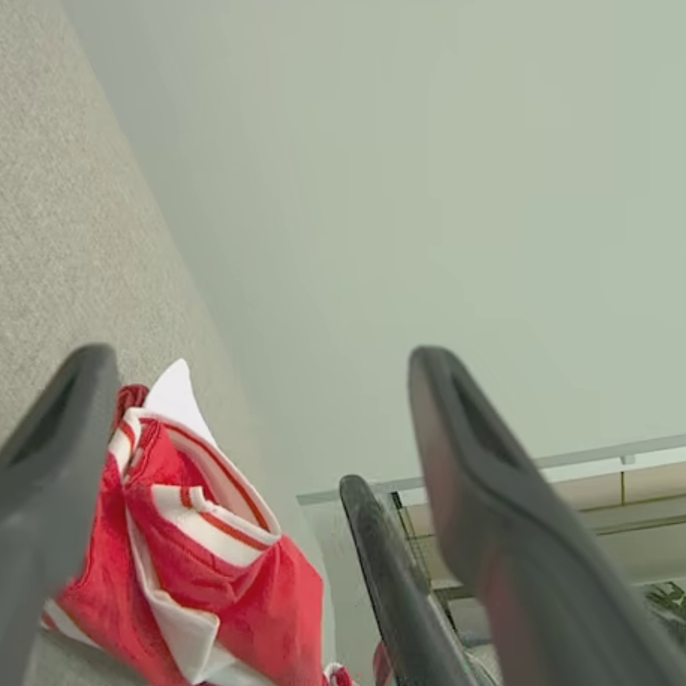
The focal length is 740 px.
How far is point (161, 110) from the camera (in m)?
0.734
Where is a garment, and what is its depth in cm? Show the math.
Location: (193, 598)
Endpoints: (148, 678), (257, 492)
Size in pixels = √((257 - 148)² + (678 - 492)²) = 216 px
Physical size ≈ 8.2 cm
Depth = focal length × physical size / size in pixels = 740 × 8.2 / 216 = 28.1 cm
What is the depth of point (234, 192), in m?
0.776
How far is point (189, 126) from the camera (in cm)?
74.0
